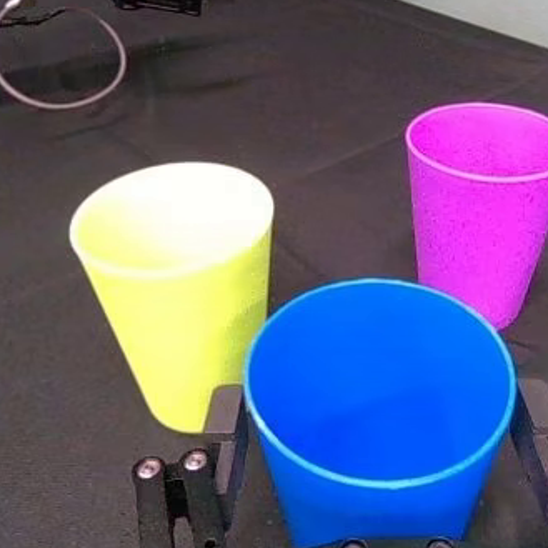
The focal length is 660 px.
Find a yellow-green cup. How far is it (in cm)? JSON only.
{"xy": [170, 239], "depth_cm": 23.9}
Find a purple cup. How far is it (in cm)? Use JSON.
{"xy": [467, 242], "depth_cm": 24.3}
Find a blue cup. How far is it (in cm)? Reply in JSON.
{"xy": [382, 383], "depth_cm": 18.9}
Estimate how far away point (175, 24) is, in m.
0.62
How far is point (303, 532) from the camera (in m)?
0.16
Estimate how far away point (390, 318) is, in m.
0.18
